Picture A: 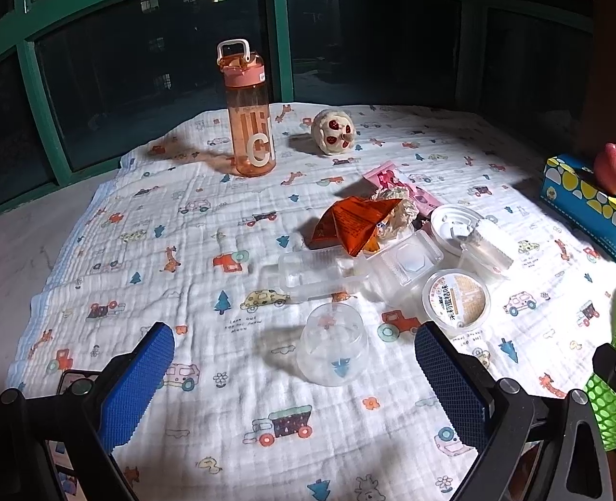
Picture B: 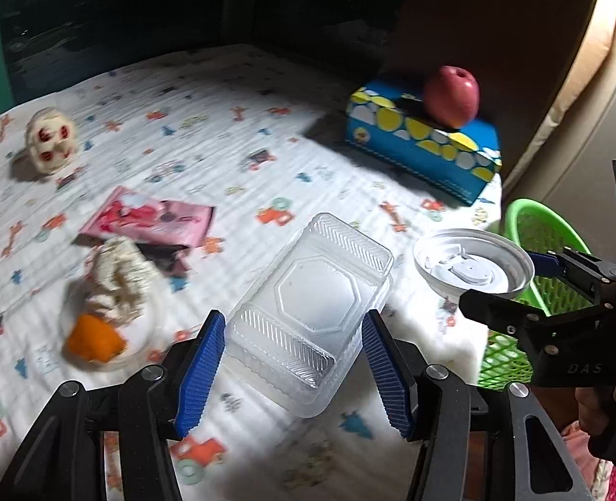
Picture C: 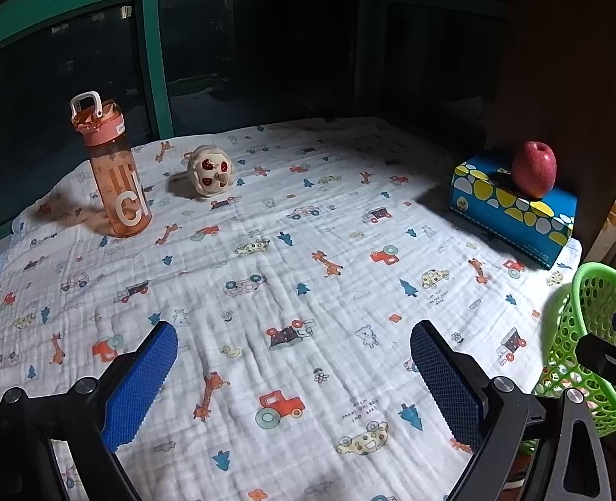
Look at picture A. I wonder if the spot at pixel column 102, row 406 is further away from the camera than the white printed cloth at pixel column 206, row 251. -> no
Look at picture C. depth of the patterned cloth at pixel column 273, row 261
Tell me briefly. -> Roughly 0.39 metres.
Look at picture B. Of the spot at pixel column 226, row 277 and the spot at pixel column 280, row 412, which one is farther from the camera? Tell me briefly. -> The spot at pixel column 226, row 277 lies farther out.
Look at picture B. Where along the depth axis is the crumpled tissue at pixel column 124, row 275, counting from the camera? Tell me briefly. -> Depth: 0.18 metres.
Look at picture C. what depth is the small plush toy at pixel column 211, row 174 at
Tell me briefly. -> Roughly 0.47 metres from the viewpoint.
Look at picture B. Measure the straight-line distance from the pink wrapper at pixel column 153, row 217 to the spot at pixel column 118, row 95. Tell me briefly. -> That's roughly 0.37 metres.
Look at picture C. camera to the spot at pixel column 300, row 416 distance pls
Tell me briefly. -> I'd estimate 0.24 metres.
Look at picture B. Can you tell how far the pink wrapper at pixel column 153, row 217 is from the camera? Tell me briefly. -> 0.26 metres from the camera.
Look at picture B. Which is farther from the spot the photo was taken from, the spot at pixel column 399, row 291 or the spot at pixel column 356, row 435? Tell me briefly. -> The spot at pixel column 399, row 291, I'd say.
